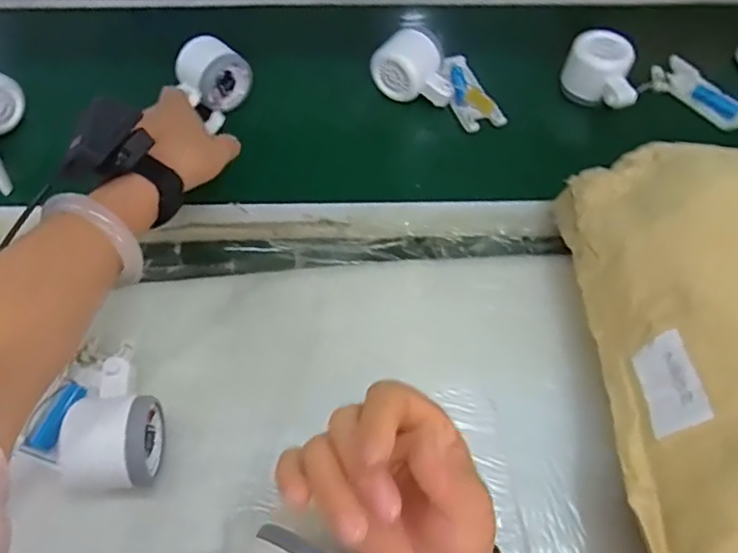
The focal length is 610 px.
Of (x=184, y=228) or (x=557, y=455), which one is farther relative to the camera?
(x=184, y=228)

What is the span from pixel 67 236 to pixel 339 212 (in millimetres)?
252

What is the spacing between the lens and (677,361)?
1.239 feet

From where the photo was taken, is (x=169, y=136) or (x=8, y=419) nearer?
(x=8, y=419)

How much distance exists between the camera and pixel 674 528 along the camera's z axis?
0.35m

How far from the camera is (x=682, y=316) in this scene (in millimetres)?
382

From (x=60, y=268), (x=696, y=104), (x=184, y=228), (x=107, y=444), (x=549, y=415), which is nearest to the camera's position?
(x=60, y=268)

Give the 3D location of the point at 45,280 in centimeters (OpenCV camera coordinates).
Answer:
(-17.8, 0.2, 32.4)

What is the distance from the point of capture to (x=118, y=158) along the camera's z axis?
38.8 cm

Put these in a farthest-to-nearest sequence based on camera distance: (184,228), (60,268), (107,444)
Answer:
(184,228)
(107,444)
(60,268)

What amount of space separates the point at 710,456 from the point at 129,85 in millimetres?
673

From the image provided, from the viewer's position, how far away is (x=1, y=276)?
0.31 m

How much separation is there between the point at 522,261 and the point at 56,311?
1.160ft

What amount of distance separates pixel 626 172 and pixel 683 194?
5.2 cm

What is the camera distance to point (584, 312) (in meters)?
0.47

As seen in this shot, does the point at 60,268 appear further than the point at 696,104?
No

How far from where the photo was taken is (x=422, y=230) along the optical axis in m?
0.53

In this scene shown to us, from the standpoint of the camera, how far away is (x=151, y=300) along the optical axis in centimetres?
47.5

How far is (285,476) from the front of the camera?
0.902 feet

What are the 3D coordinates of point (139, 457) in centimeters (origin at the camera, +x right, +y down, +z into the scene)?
(-14.7, 11.6, 37.9)

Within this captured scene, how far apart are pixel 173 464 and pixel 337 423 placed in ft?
0.75

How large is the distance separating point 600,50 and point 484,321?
318 millimetres

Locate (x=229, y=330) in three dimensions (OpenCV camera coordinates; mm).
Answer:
(-112, 44, 481)
